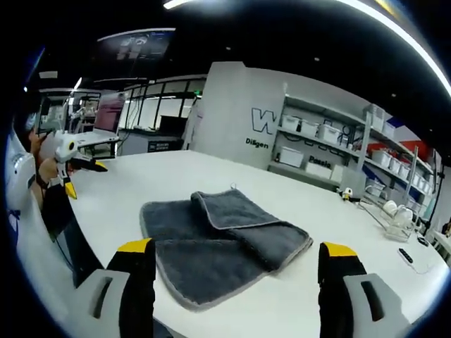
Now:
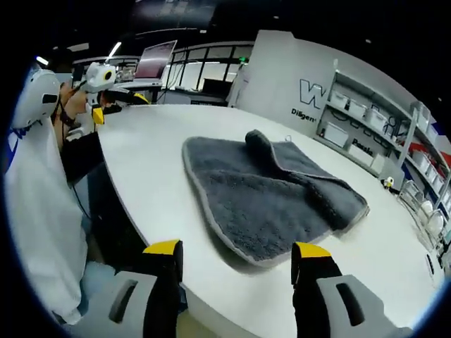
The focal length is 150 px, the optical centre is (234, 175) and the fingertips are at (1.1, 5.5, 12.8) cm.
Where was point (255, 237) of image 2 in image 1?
[198, 289]
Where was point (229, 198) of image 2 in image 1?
[178, 262]
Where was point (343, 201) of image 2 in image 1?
[276, 246]
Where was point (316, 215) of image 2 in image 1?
[251, 262]
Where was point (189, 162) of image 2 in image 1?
[146, 232]
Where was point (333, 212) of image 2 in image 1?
[264, 259]
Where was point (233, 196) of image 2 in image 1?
[181, 261]
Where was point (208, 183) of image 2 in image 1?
[162, 252]
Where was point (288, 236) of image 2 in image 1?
[224, 284]
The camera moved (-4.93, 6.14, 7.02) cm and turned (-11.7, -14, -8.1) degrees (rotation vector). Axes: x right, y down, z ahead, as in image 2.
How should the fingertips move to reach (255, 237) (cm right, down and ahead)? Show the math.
Match in image 1: (198, 289)
Lens distortion: too large to triangulate
Estimated depth: about 14.2 cm
Right of the camera: about 2.1 cm
Down from the camera: about 6.3 cm
Offset = (right, down, depth) - fingertips = (2.1, 6.3, 14.2) - (1.1, 5.5, 12.8) = (1.0, 0.8, 1.4) cm
Is that point where the fingertips would close? maybe
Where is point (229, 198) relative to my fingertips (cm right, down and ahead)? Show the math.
Match in image 1: (178, 262)
Lens distortion: too large to triangulate
Estimated depth: about 18.4 cm
Right of the camera = (x - centre x) * depth / focal length = (229 - 234) * 18.4 / 150 = -0.6 cm
Down from the camera = (y - centre y) * depth / focal length = (198 - 175) * 18.4 / 150 = 2.8 cm
Offset = (right, down, depth) - fingertips = (-0.6, 2.8, 18.4) - (1.1, 5.5, 12.8) = (-1.7, -2.7, 5.6) cm
Is that point where the fingertips would close? no
